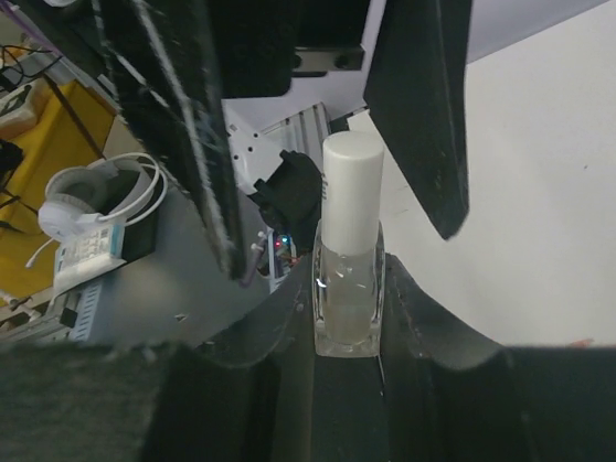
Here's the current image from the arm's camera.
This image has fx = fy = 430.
Question: To blur out the part of the yellow bin at (52, 146) for privacy, which half of the image can stay sharp, right or left?
Answer: right

Question: The yellow bin at (52, 146) lands on which side, left or right, if the image is flipped top-to-bottom?
Answer: left

